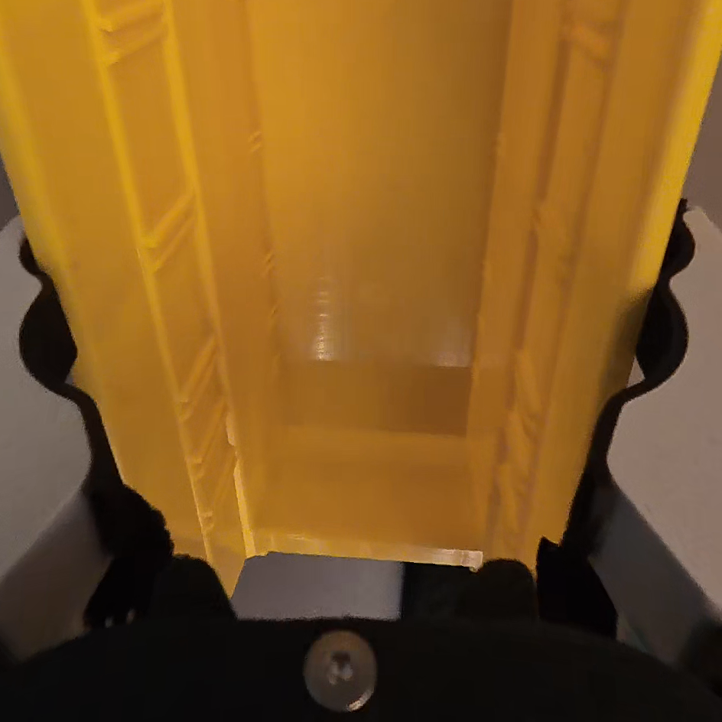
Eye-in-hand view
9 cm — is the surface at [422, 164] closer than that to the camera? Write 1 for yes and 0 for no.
0
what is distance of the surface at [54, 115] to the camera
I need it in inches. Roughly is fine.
4 in
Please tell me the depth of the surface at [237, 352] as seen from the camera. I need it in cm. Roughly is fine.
20 cm
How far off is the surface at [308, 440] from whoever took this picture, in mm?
269 mm
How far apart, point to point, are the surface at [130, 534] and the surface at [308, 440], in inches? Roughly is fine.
7 in
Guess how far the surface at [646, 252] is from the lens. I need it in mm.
100 mm
